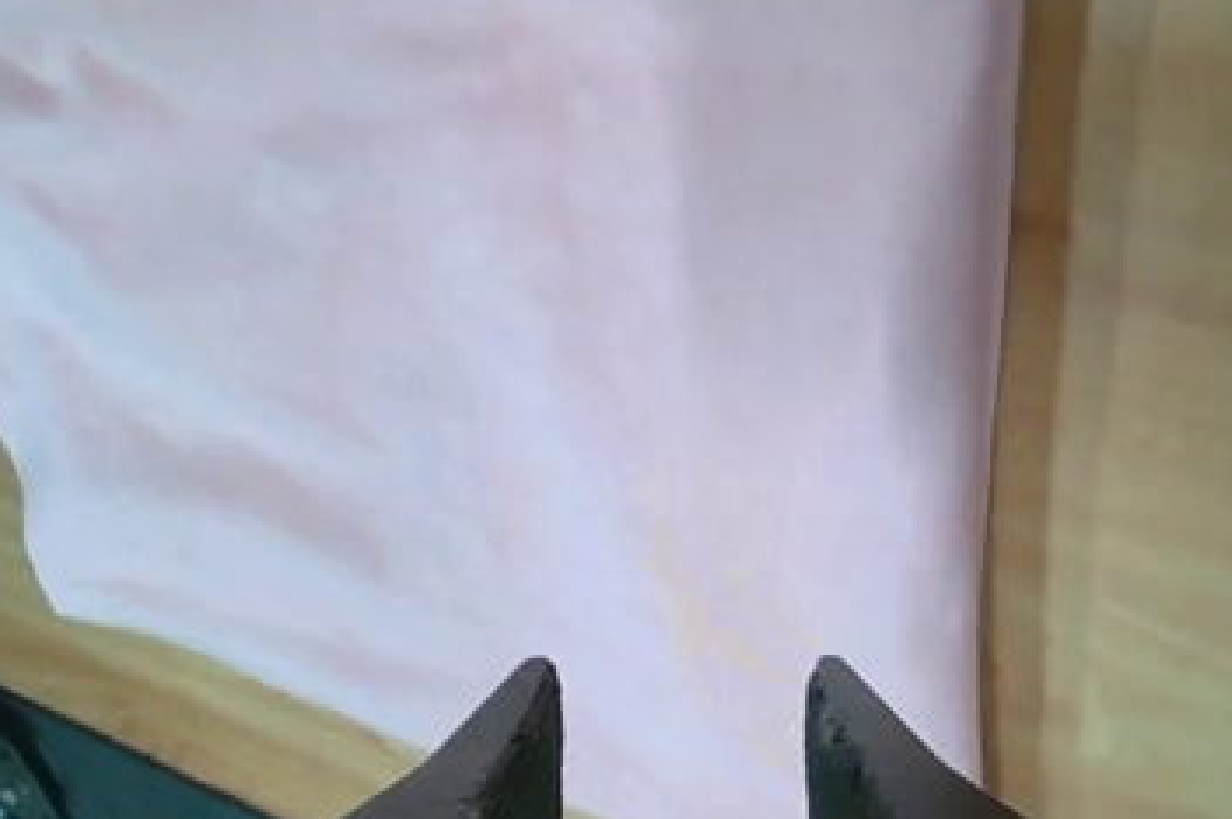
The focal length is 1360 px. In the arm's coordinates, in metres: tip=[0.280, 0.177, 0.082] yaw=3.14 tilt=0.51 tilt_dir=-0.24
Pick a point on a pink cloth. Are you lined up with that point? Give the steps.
Pink cloth: at (418, 120)
Where the gripper would land: (872, 430)
Error right in the image ≈ -0.065 m
Error up in the image ≈ 0.032 m
Image right, in the arm's axes = (cos(yaw), sin(yaw)) = (cos(3.14), sin(3.14)) = (-1.000, 0.002)
Image up, in the arm's axes = (-sin(yaw), cos(yaw)) = (-0.002, -1.000)
Move = error right × image right + error up × image up = -0.065 × (-1.000, 0.002) + 0.032 × (-0.002, -1.000) = (0.065, -0.032) m
New position = tip + move = (0.280, 0.177) + (0.065, -0.032) = (0.345, 0.145) m
Distance to move = √(0.065² + (-0.032)²) = 0.072 m
Lined up (within 0.02 m)? 0.072 ≥ 0.02, so no
